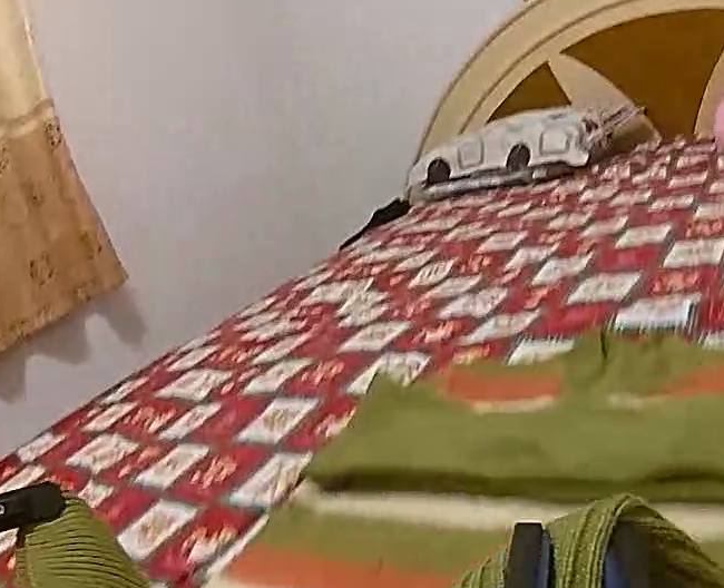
I need to know: is pixel (x=330, y=205) over 1.3 m from the camera? Yes or no?
Answer:
yes
Give the depth of pixel (x=306, y=58) relative to the camera.
Answer:
2.52 m
Need depth of pixel (x=250, y=23) from the camera.
Answer:
2.54 m
Checking: how far is pixel (x=384, y=586) from my camera right now?
Answer:
0.37 m
I'm trying to tell which is farther from the camera, pixel (x=388, y=246) or pixel (x=184, y=116).
Answer:
pixel (x=184, y=116)
Let me know the depth of pixel (x=457, y=145).
Answer:
1.85 m
How far are pixel (x=388, y=246) and pixel (x=384, y=586) from each other?
Answer:
1.17 m
How far is pixel (x=306, y=58) located from pixel (x=250, y=23)?
Answer:
0.29 m
